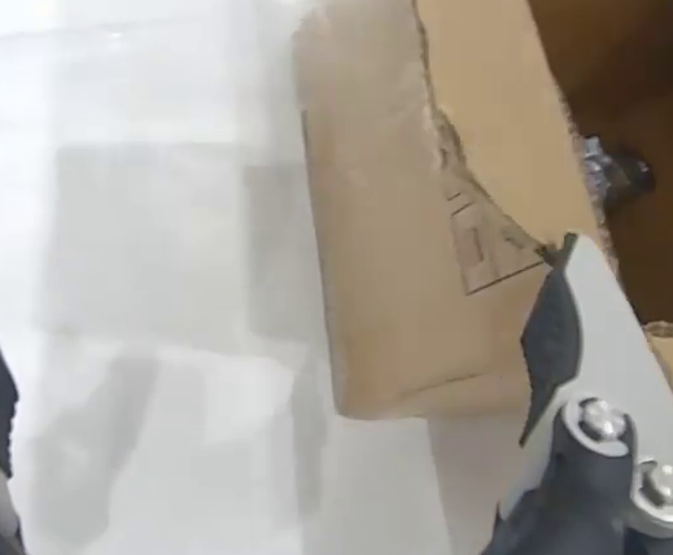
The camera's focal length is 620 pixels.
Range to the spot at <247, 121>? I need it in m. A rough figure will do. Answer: 0.35 m.
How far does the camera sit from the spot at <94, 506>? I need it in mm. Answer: 244 mm.
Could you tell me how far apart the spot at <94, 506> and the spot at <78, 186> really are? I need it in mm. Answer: 143 mm.
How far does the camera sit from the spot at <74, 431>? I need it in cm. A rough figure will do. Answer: 25 cm.
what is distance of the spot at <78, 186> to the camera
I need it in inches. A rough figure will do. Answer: 11 in.
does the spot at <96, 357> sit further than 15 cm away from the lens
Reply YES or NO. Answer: YES.
